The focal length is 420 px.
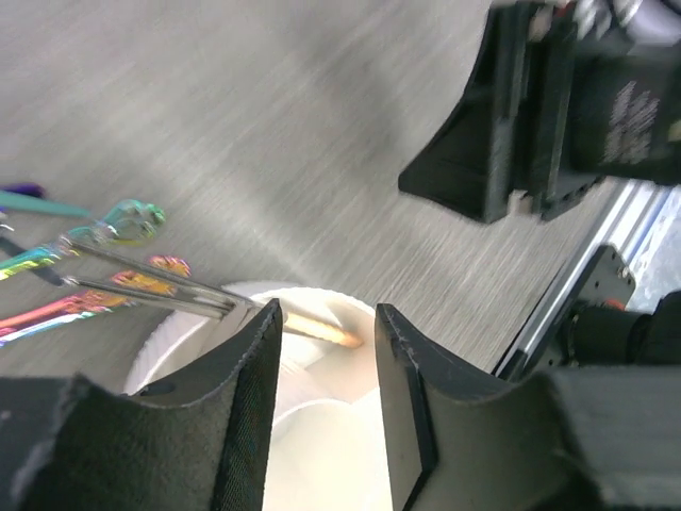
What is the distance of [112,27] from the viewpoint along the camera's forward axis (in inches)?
9.30

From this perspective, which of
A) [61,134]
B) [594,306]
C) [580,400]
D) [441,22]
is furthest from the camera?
[594,306]

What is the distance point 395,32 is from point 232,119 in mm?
151

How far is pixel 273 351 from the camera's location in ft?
0.402

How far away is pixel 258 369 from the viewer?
0.316 feet

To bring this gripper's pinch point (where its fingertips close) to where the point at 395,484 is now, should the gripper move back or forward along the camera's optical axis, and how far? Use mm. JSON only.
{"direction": "back", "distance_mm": 46}

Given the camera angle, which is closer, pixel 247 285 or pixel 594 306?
pixel 247 285

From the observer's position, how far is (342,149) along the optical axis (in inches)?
11.93

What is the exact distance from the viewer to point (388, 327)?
0.116m

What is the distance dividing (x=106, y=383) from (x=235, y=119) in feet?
0.582

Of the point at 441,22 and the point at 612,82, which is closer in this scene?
the point at 612,82

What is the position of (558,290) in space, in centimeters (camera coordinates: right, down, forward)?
(21.3, 3.2, 40.8)

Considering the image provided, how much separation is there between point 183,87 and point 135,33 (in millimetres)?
38

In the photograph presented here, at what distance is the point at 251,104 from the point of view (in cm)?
27.3

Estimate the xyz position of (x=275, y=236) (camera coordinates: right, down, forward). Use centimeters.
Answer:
(-4.5, -1.4, 28.2)

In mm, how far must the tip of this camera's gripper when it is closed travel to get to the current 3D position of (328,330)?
72

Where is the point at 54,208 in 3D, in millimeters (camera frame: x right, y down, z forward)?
(-154, -27, 222)

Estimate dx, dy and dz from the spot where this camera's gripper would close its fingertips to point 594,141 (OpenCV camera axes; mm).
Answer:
(113, -69, 30)

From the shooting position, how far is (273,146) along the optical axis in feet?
0.920

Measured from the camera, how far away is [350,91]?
305 mm

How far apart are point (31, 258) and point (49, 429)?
0.236 metres

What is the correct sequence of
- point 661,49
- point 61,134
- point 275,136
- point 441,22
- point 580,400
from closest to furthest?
point 580,400 → point 661,49 → point 61,134 → point 275,136 → point 441,22

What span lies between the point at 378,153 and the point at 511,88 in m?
0.144

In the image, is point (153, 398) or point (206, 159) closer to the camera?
point (153, 398)

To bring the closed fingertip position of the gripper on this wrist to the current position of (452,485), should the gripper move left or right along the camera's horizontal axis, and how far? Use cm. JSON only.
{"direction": "right", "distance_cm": 2.0}

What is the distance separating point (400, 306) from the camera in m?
0.328

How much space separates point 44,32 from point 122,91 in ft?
0.147
